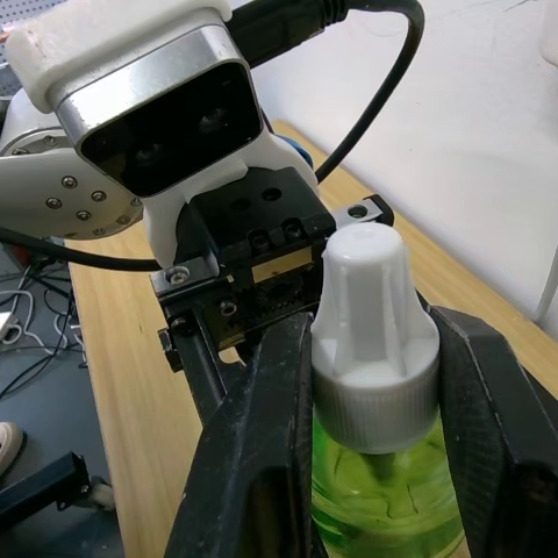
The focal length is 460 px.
the white cap near (374, 337) length: 0.04 metres
the white cap near (374, 337) distance from lens: 0.08 metres
camera-to-small green liquid bottle near (380, 506) distance: 0.10 metres
